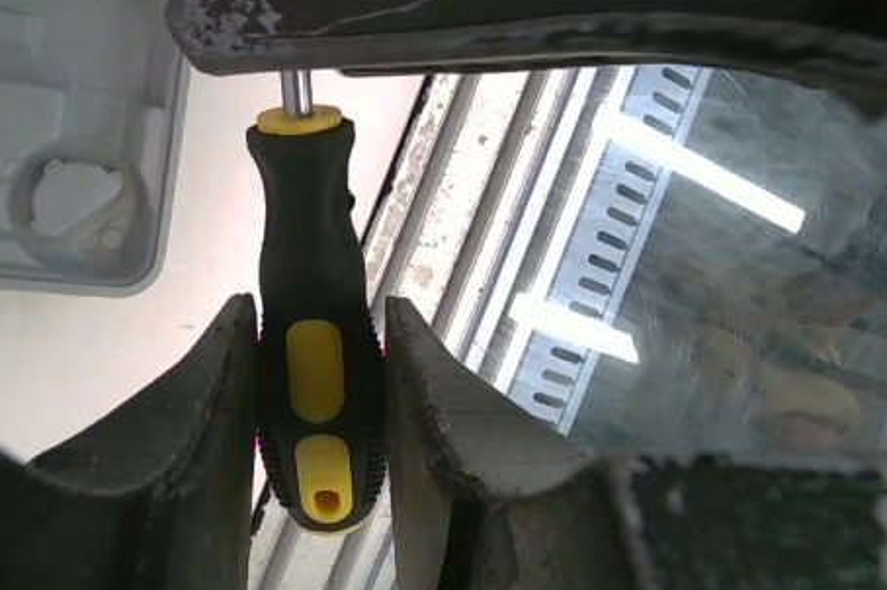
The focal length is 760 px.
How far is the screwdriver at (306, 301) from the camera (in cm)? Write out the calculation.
True span: about 1.8 cm
Edges: (262, 303), (366, 299)
Span in pixels = sqrt((366 - 262)^2 + (303 - 299)^2) = 104 px
Distance from the camera = focal length * true span / span in pixels = 760 * 1.8 / 104 = 13.2 cm
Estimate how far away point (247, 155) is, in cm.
28.4
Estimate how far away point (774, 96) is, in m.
0.362
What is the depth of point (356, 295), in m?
0.132
